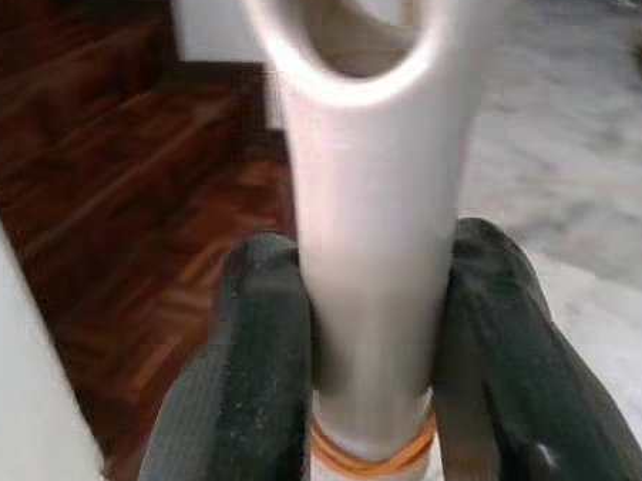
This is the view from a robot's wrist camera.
Question: Is the distance from the camera to the surface at (x=349, y=402) greater than the distance to the surface at (x=444, y=141)? Format: JSON
Answer: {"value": true}

Question: Depth estimate for the surface at (x=333, y=332), please. Use mm. Format: JSON
Answer: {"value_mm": 81}

Question: If I'm looking through this camera, how far away is the surface at (x=308, y=318)? Use mm. Format: JSON
Answer: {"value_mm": 76}

Question: what depth is the surface at (x=389, y=330) at
Use mm. Format: JSON
Answer: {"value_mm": 80}

Question: What's the distance from my viewpoint to the surface at (x=355, y=355)? Use mm. Format: JSON
Answer: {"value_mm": 83}

Question: I want to know how far the surface at (x=410, y=333) is from the camera. Use mm. Format: JSON
Answer: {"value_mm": 81}

